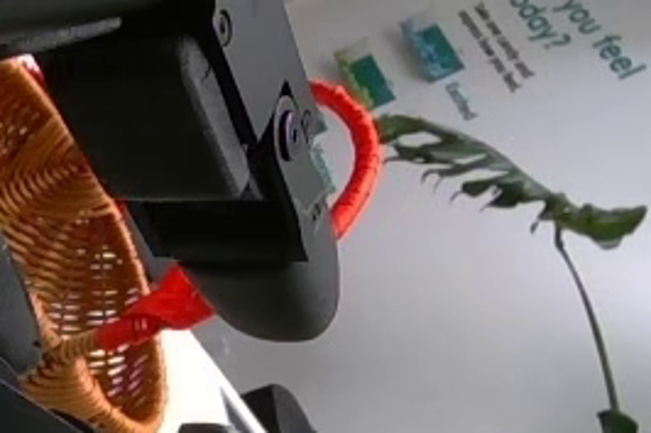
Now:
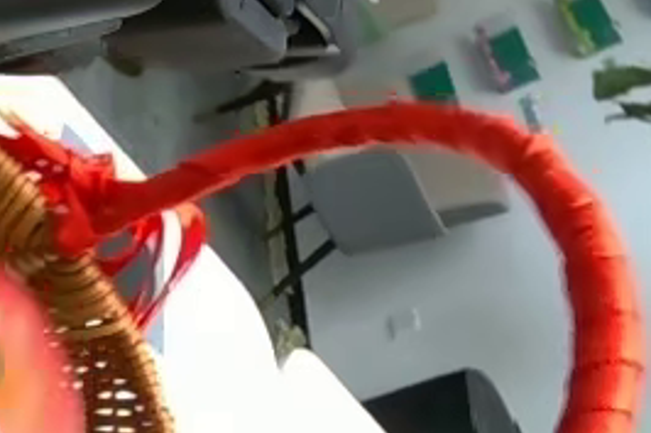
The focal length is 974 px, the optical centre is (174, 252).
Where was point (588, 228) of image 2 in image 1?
[363, 121]
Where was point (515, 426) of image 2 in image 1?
out of view
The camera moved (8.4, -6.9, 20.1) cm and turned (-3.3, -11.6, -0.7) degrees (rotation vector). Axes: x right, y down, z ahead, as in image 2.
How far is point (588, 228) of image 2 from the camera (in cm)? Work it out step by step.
Same point in image 1: (363, 121)
Lens distortion: small
Without the rotation = (363, 121) rotated by (3.3, 11.6, 0.7) degrees = (584, 57)
Parallax in y = 57 - 228 = -171 px
Pixels from centre = 57 - 252 = -195 px
Depth = (focal length * move down - pixels from centre * move ahead) / parallax = (974 * (-6.9) - (-195) * 20.1) / (-171) = (-6720.6 - (-3919.5)) / (-171) = -2801.1 / (-171) = 16.4 cm
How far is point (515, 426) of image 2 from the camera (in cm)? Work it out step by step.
Same point in image 1: out of view, so can't triangulate
Depth by eye: about 241.5 cm
